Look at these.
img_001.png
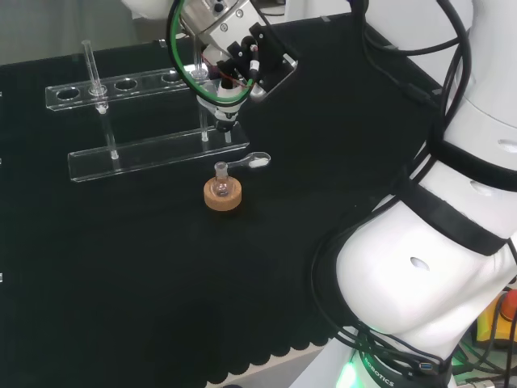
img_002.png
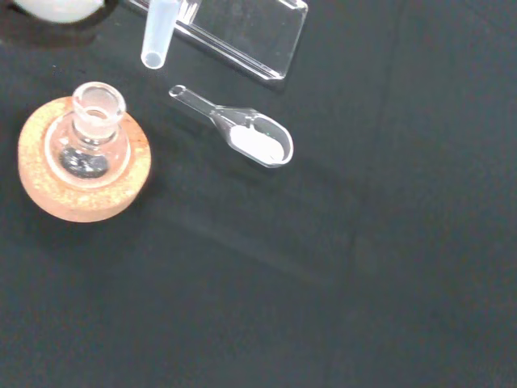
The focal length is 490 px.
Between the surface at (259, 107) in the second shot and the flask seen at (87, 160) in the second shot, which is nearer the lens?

The flask seen at (87, 160) in the second shot.

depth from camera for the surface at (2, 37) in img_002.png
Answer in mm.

346 millimeters.

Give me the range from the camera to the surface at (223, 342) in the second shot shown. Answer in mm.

344 millimeters.

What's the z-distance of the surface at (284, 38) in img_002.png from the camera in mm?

459 millimeters.

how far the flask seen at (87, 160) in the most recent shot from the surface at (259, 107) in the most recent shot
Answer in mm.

166 millimeters.

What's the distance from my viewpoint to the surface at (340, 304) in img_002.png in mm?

394 millimeters.

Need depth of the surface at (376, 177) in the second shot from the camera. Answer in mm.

453 millimeters.

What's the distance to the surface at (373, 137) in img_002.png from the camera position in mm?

468 millimeters.

